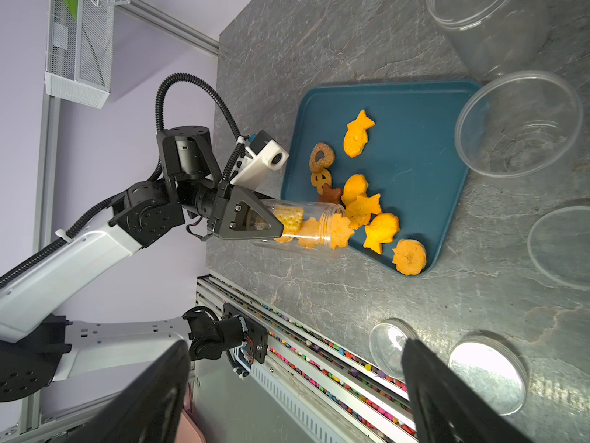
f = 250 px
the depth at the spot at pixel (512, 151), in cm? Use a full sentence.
Along the camera's viewing axis, the spot at pixel (512, 151) is 25.1 centimetres out.
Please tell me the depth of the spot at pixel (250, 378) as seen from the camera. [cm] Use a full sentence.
From where the picture was taken, the spot at pixel (250, 378) is about 58.6 centimetres away.
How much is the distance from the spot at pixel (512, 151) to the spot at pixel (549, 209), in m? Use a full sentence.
Measured point to point, the spot at pixel (512, 151) and the spot at pixel (549, 209) are 0.062 metres apart.
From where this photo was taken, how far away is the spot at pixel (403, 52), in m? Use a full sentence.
From where the picture was taken, the spot at pixel (403, 52) is about 0.337 metres away.
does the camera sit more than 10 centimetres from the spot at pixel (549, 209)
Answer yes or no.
Yes.
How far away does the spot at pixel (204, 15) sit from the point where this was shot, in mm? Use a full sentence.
The camera is separated from the spot at pixel (204, 15) by 701 millimetres.
